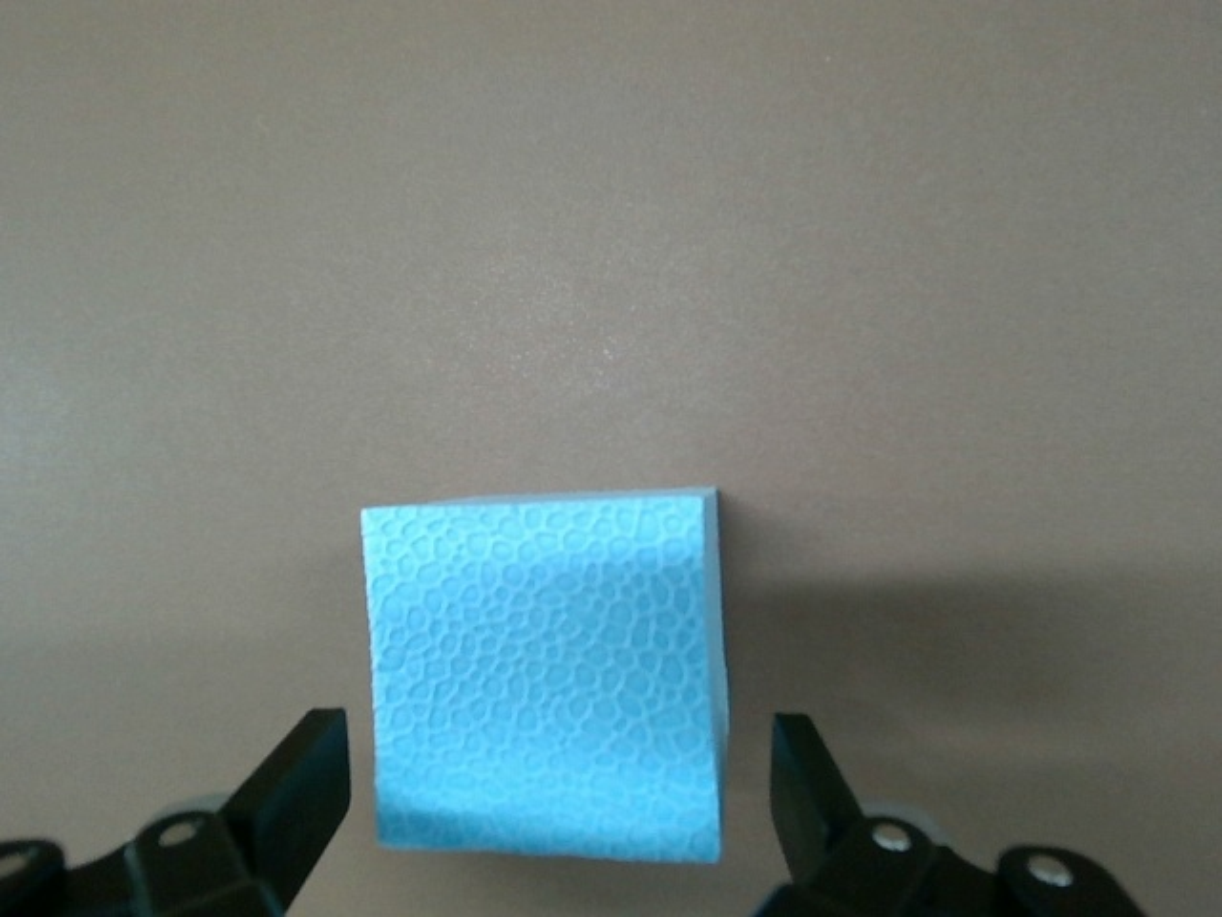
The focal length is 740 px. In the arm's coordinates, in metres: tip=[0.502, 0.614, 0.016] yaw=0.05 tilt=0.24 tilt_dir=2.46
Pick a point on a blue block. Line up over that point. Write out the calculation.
Blue block: at (554, 715)
Where the gripper would land: (567, 730)
Error right in the picture ≈ 0.009 m
Error up in the picture ≈ 0.016 m
Picture right, in the arm's axes = (cos(yaw), sin(yaw)) = (cos(0.05), sin(0.05)) = (0.999, 0.050)
Picture up, in the arm's axes = (-sin(yaw), cos(yaw)) = (-0.050, 0.999)
Move = error right × picture right + error up × picture up = 0.009 × (0.999, 0.050) + 0.016 × (-0.050, 0.999) = (0.008, 0.016) m
New position = tip + move = (0.502, 0.614) + (0.008, 0.016) = (0.510, 0.630) m
Distance to move = √(0.008² + 0.016²) = 0.018 m
Lined up to begin with (within 0.02 m)? 0.018 < 0.02, so yes
